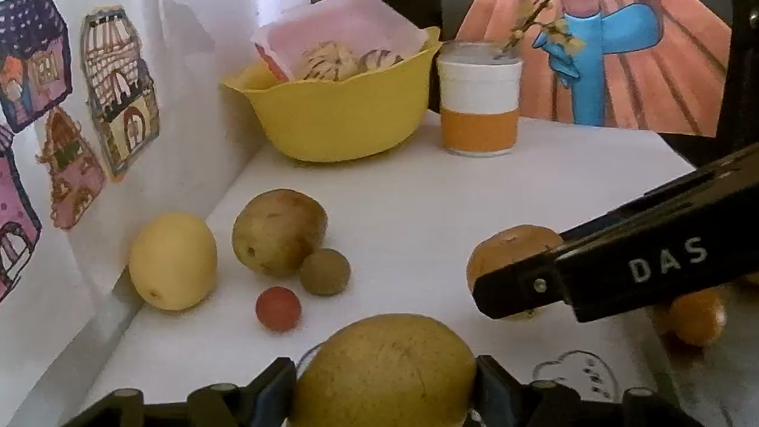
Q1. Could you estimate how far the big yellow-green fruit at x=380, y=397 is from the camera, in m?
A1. 0.120

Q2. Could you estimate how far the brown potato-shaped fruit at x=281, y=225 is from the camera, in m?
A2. 0.243

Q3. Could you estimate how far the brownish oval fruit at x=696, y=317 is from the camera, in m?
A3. 0.181

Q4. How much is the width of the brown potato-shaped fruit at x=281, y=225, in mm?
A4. 56

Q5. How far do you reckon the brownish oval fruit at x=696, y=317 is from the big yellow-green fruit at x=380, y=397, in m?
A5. 0.170

